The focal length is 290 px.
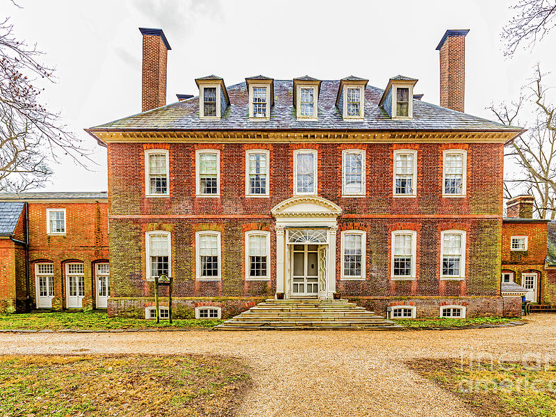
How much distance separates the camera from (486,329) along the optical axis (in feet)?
41.6

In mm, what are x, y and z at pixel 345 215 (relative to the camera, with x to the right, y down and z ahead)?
(3342, 328, 14632)

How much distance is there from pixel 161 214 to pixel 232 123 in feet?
19.0

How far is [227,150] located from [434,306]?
41.9ft

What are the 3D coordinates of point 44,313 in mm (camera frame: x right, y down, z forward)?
(-12687, 5704, 15719)

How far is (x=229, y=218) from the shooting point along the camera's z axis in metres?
14.6

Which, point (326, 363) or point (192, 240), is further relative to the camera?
point (192, 240)

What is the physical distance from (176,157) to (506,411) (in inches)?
572

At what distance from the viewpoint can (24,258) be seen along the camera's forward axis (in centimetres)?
1653

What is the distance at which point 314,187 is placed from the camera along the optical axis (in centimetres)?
1471

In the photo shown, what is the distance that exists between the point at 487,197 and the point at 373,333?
908 cm

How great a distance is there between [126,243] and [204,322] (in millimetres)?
5516

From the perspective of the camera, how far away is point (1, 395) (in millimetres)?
6136

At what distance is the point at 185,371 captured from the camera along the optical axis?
296 inches

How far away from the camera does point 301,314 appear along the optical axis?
13.2m

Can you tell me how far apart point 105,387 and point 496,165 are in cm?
1787

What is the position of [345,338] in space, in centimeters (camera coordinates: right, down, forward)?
(250, 485, 1104)

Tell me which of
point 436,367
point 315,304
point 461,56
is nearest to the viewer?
point 436,367

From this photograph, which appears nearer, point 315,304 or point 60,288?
point 315,304

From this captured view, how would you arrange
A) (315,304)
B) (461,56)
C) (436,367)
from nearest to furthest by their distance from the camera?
(436,367) < (315,304) < (461,56)

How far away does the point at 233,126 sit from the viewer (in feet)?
47.8

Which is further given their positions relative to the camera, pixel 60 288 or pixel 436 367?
pixel 60 288

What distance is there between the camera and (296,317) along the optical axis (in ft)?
42.7
